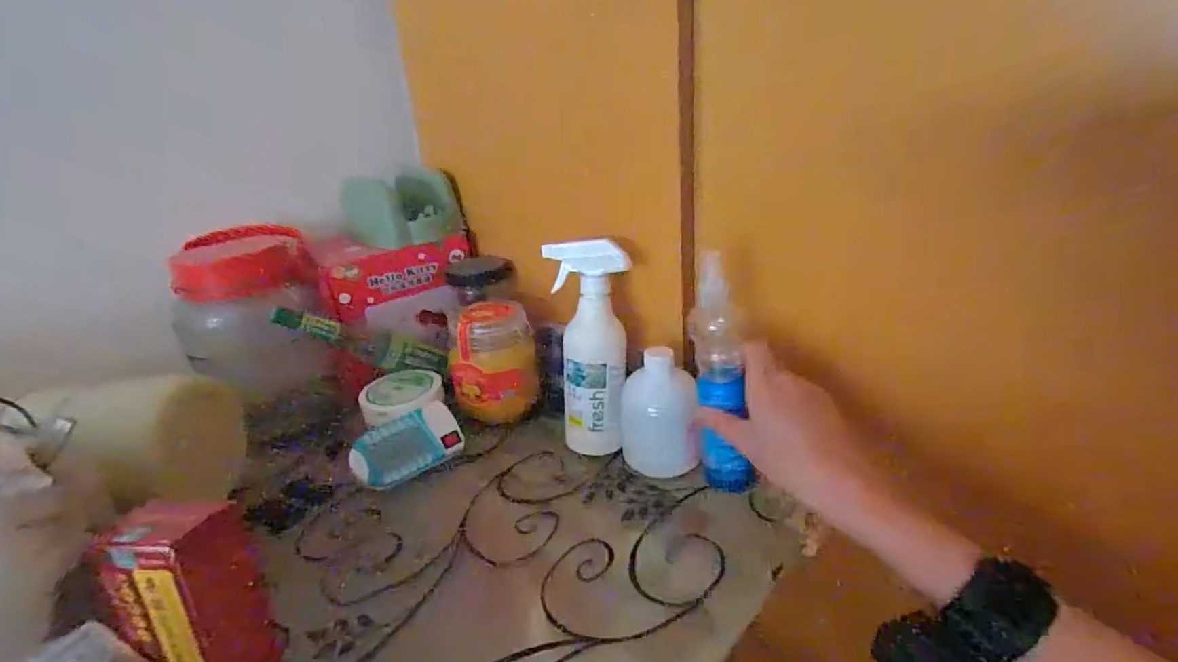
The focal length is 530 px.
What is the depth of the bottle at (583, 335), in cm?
55.4
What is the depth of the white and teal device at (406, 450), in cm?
58.3
